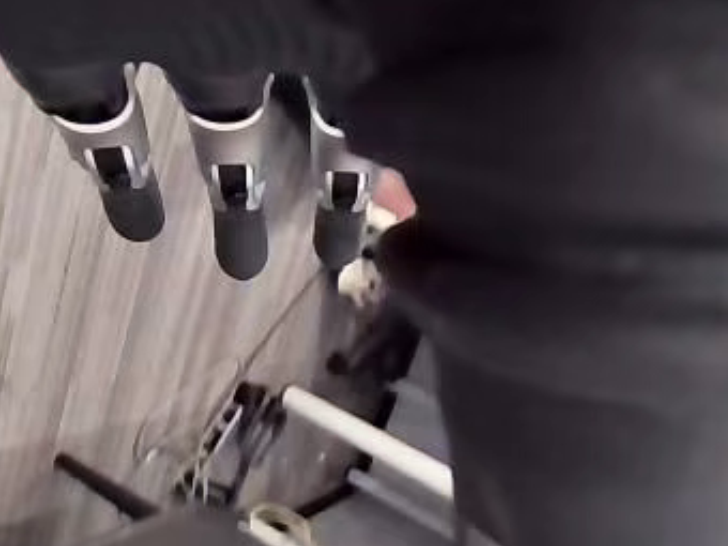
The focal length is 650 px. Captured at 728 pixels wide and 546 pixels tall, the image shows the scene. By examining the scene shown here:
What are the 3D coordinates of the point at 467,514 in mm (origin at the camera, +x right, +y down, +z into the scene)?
(10, 23, 61)

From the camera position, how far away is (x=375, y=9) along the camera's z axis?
57 mm

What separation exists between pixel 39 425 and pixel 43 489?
0.128 metres

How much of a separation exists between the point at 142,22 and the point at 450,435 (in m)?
0.056

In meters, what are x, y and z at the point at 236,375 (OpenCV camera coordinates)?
(-0.269, 0.219, 1.334)

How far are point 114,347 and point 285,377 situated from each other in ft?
1.893

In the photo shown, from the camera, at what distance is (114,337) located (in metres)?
0.993

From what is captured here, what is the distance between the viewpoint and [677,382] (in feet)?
0.151

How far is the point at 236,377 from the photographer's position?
1.337 m

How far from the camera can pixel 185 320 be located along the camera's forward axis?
3.706ft

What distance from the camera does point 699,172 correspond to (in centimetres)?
4.3

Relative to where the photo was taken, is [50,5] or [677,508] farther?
[50,5]

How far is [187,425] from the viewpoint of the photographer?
1235 millimetres

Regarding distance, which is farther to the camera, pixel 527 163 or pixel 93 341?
pixel 93 341

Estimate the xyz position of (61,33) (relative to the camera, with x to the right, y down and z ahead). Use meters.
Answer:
(-0.036, -0.028, 0.078)

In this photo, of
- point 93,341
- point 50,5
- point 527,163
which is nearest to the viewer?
point 527,163

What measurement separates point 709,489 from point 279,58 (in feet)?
0.197

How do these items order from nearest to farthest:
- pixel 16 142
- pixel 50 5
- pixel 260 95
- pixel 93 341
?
1. pixel 50 5
2. pixel 260 95
3. pixel 16 142
4. pixel 93 341

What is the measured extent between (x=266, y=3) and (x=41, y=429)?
3.316 ft

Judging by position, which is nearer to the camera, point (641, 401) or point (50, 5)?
point (641, 401)

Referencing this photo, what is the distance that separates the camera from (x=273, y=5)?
67mm

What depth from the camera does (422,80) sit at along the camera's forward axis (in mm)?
53
